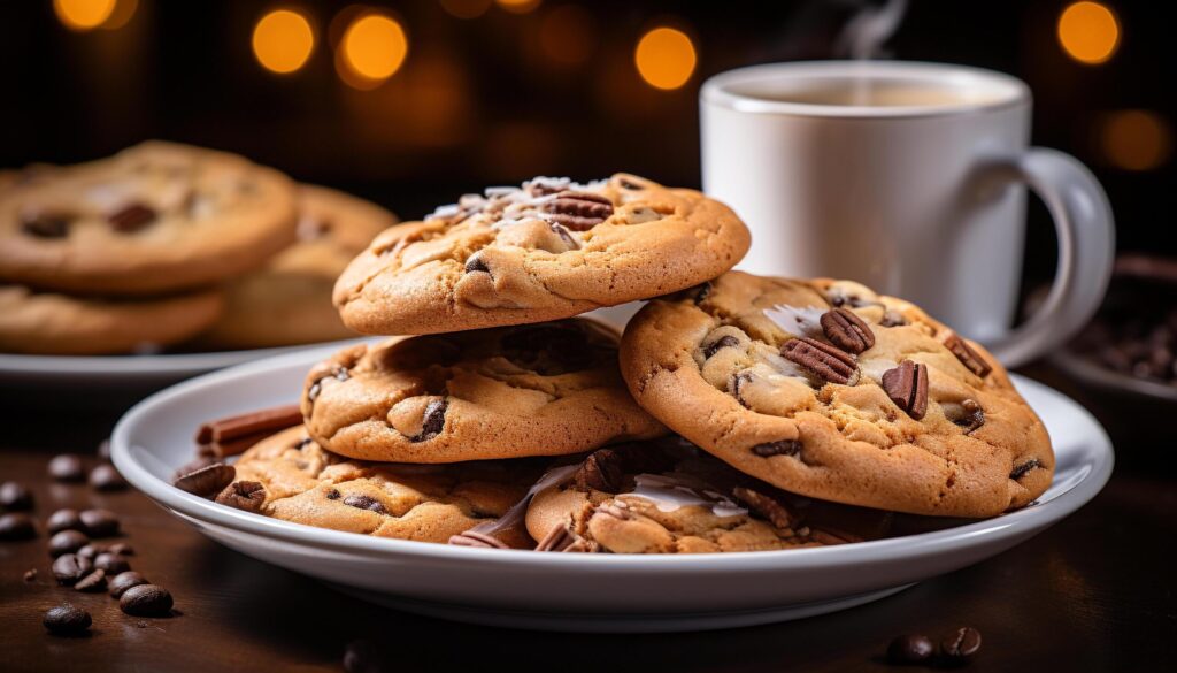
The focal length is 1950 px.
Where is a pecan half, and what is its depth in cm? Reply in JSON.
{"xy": [821, 359], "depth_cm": 42.3}
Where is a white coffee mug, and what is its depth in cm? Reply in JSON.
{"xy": [905, 189], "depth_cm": 53.8}
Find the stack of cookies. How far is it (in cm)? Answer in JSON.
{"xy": [637, 398], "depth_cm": 41.4}
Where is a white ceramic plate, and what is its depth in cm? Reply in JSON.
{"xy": [578, 574], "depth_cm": 37.8}
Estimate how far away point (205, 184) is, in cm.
62.6
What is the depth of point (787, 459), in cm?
39.4
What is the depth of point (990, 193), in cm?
54.7
